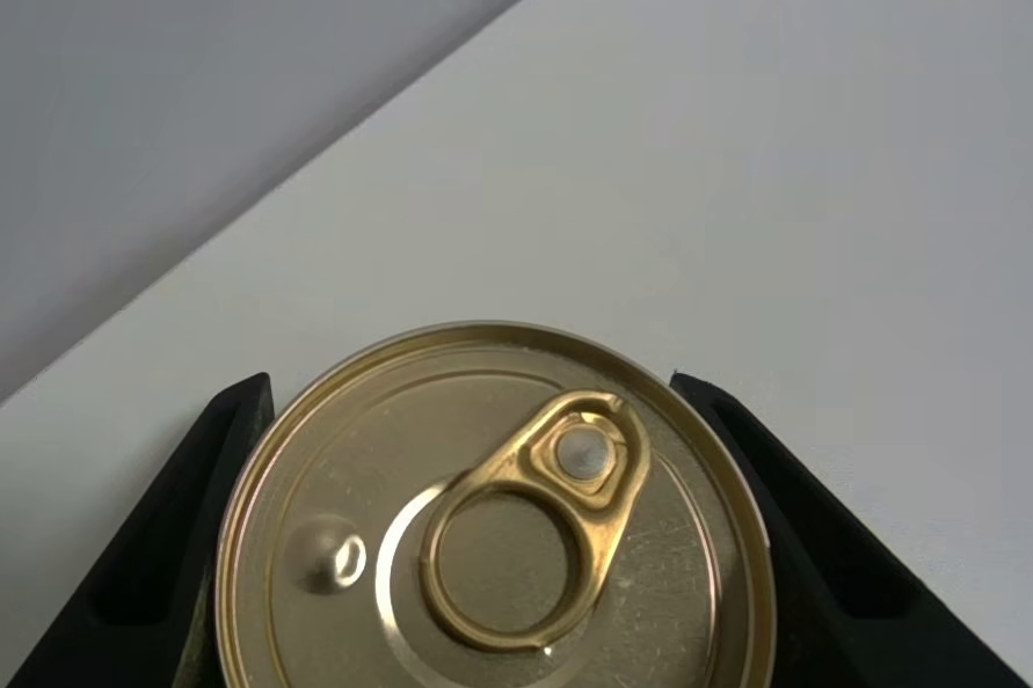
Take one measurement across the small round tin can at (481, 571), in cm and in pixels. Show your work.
Real size ~ 6.5 cm
Endpoints: (213, 575), (772, 567)
Size in the image = sqrt((772 - 213)**2 + (575 - 567)**2) = 559 px
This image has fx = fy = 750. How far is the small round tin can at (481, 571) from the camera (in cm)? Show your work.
Depth = focal length * real size / size in the image = 750 * 6.5 / 559 = 8.7 cm
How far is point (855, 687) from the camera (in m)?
0.072
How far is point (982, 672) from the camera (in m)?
0.072
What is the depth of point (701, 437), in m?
0.094
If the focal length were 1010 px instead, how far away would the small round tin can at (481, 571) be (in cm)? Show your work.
Depth = focal length * real size / size in the image = 1010 * 6.5 / 559 = 11.7 cm
